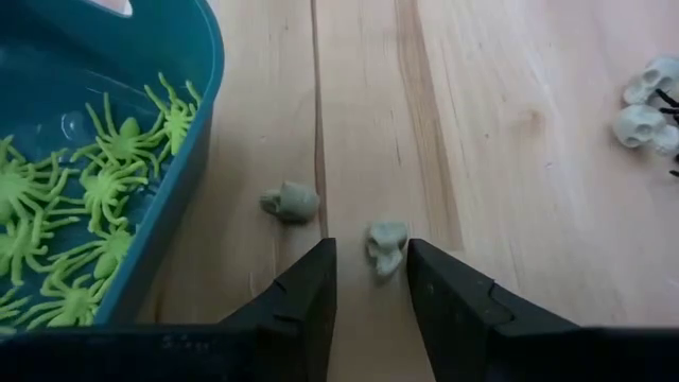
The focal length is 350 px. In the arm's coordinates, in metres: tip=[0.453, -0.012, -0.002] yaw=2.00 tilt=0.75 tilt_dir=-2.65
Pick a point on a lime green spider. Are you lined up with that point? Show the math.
Lime green spider: at (114, 180)
Spot straight below the gripper: (374, 254)
Offset right in the image ≈ -0.087 m
Offset up in the image ≈ 0.024 m
Image right, in the arm's axes = (cos(yaw), sin(yaw)) = (cos(2.00), sin(2.00)) = (-0.416, 0.909)
Image up, in the arm's axes = (-sin(yaw), cos(yaw)) = (-0.909, -0.416)
Move = offset right · image right + offset up · image up = -0.087 · (-0.416, 0.909) + 0.024 · (-0.909, -0.416) = (0.014, -0.089) m
New position = tip + move = (0.453, -0.012) + (0.014, -0.089) = (0.467, -0.101) m
Length of the move = √(0.014² + (-0.089)²) = 0.090 m
Lined up (within 0.02 m)? 0.090 ≥ 0.02, so no
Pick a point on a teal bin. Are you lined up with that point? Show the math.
Teal bin: at (81, 51)
Spot straight below the gripper: (374, 254)
Offset right in the image ≈ -0.100 m
Offset up in the image ≈ 0.068 m
Image right, in the arm's axes = (cos(yaw), sin(yaw)) = (cos(2.00), sin(2.00)) = (-0.416, 0.909)
Image up, in the arm's axes = (-sin(yaw), cos(yaw)) = (-0.909, -0.416)
Move = offset right · image right + offset up · image up = -0.100 · (-0.416, 0.909) + 0.068 · (-0.909, -0.416) = (-0.020, -0.119) m
New position = tip + move = (0.453, -0.012) + (-0.020, -0.119) = (0.433, -0.131) m
Length of the move = √((-0.020)² + (-0.119)²) = 0.121 m
Lined up (within 0.02 m)? 0.121 ≥ 0.02, so no
